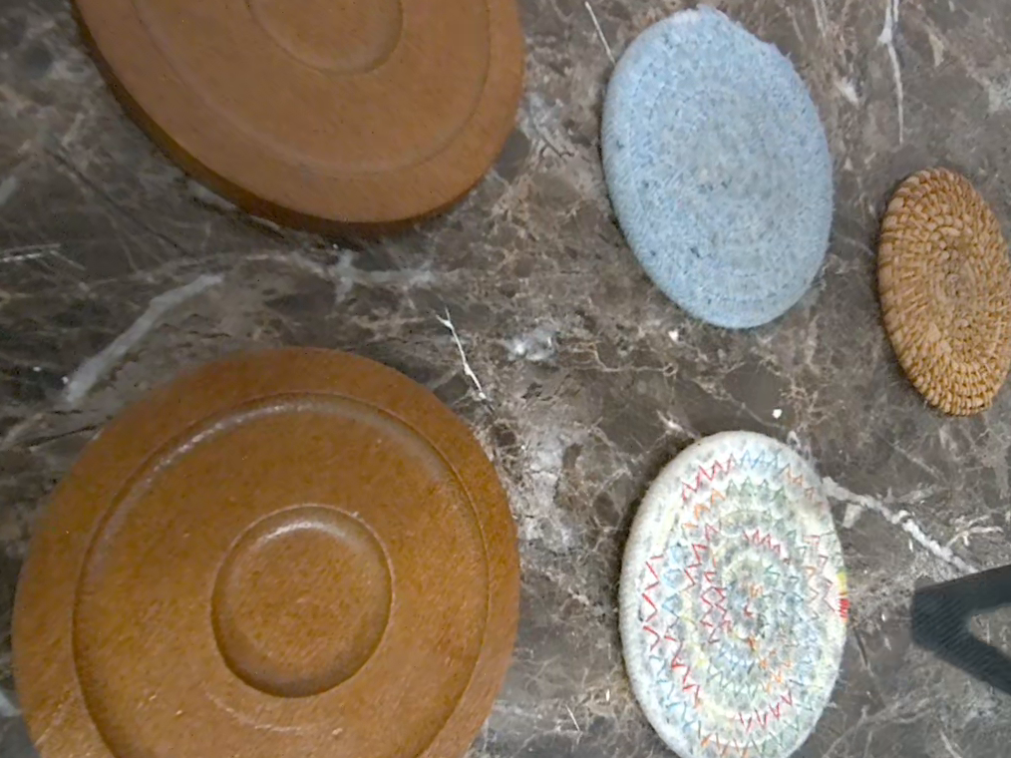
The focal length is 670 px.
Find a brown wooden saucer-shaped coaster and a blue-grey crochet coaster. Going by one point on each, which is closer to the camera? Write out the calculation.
Brown wooden saucer-shaped coaster: pixel (272, 586), depth ≈ 15.5 cm
Blue-grey crochet coaster: pixel (718, 167), depth ≈ 23.4 cm
Comparison: 15.5 < 23.4
Closer: brown wooden saucer-shaped coaster
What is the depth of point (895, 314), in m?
0.28
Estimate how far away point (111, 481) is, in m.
0.14
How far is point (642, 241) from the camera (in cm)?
21.5
